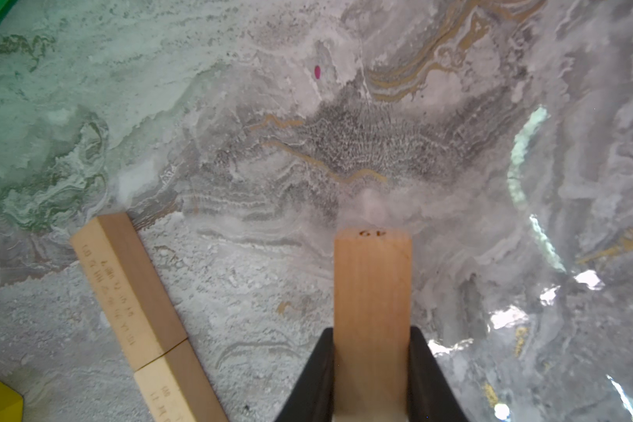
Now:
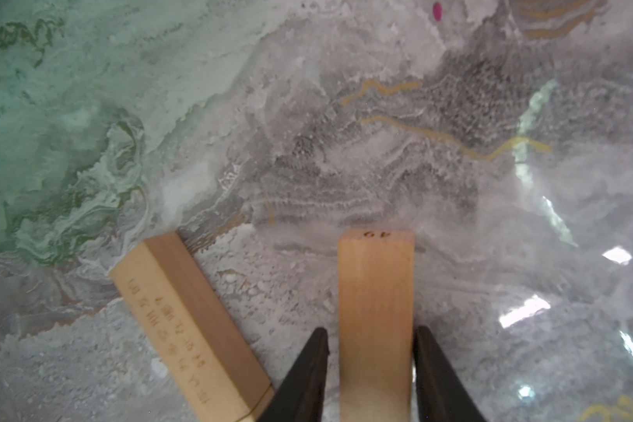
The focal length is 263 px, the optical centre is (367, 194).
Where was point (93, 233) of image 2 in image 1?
[63, 207]
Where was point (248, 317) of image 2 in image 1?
[174, 284]
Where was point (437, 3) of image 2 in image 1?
[317, 66]
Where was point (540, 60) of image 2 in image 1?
[382, 116]
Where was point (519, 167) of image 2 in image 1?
[365, 190]
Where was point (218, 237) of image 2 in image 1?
[156, 220]
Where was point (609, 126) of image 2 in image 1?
[423, 169]
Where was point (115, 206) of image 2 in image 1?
[82, 187]
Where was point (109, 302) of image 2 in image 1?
[72, 263]
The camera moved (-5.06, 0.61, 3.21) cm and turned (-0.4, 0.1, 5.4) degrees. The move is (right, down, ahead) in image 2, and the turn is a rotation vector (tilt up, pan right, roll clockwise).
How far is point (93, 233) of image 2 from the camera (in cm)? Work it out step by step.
Match in image 1: (63, 207)
Lens distortion: small
With the camera's turn undone = (63, 207) rotated by (0.4, -0.1, -5.4) degrees = (65, 234)
Parallax in x = 65 - 93 = -28 px
Pixels from centre = 65 - 367 = -302 px
Depth = (focal length * move right - pixels from centre * move ahead) / parallax = (263 * (-5.06) - (-302) * 3.21) / (-28) = (-1330.78 - (-969.42)) / (-28) = -361.36 / (-28) = 12.9 cm
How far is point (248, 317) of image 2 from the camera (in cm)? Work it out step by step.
Match in image 1: (174, 284)
Lens distortion: small, but non-square pixels can throw off triangulation
Depth ~ 11.2 cm
